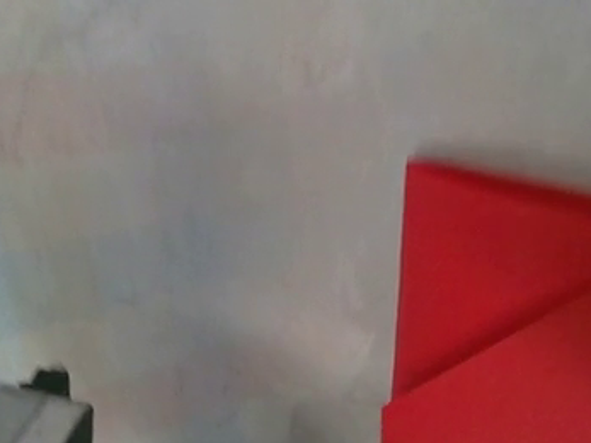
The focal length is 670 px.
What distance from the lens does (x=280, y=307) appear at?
0.618ft

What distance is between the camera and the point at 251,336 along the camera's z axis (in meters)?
0.20

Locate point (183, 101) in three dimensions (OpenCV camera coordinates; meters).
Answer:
(-0.035, -0.037, 0.210)

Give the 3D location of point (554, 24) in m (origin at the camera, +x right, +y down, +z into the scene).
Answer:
(0.043, -0.032, 0.113)

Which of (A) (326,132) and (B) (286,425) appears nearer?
(A) (326,132)

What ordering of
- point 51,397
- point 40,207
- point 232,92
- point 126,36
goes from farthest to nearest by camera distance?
point 40,207 > point 126,36 > point 232,92 > point 51,397

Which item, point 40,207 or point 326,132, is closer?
point 326,132

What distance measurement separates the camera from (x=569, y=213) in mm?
113

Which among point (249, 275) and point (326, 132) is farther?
point (249, 275)

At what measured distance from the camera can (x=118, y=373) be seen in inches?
11.68

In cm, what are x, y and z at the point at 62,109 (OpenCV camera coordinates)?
(-10.0, -4.7, 28.9)

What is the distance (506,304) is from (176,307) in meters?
0.14

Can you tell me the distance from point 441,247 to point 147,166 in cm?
13.2

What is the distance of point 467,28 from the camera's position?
0.13 meters

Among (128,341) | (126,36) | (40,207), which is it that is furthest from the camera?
(40,207)

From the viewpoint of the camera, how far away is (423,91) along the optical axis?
13.7 centimetres

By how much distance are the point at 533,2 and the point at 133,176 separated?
16.6 cm

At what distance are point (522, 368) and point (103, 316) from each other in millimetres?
217

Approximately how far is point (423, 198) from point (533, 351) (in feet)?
0.12

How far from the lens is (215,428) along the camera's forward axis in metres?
0.23

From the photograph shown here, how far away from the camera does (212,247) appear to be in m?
0.21

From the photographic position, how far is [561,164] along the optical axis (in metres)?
0.12

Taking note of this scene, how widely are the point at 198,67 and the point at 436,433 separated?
0.12 m
